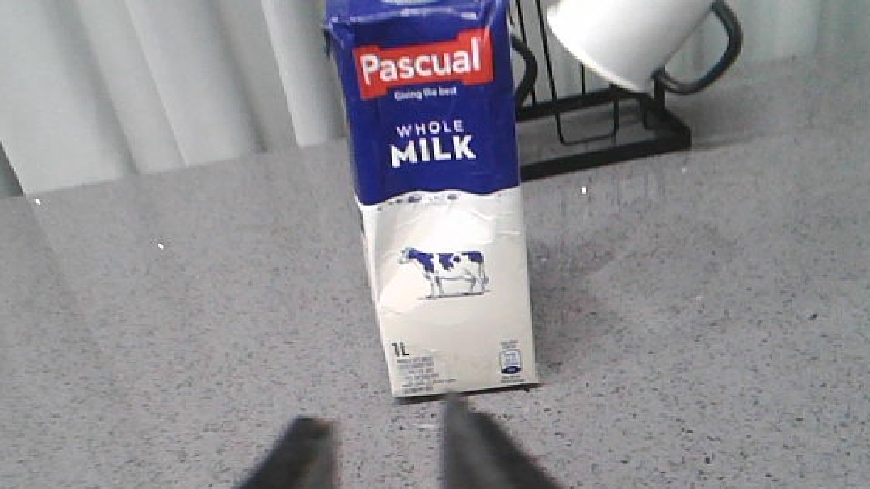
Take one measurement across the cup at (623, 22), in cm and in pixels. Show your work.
Real span ≈ 12.2 cm
Edge pixels: (549, 22), (738, 22)
Span in pixels = 738 − 549 = 189 px
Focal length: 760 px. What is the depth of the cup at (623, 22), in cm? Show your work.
Distance from the camera = focal length × real span ÷ span in pixels = 760 × 12.2 ÷ 189 = 49.1 cm
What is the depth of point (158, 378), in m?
0.457
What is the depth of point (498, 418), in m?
0.368
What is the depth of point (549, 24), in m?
0.542
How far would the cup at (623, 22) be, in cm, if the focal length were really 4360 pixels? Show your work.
Distance from the camera = focal length × real span ÷ span in pixels = 4360 × 12.2 ÷ 189 = 281.4 cm
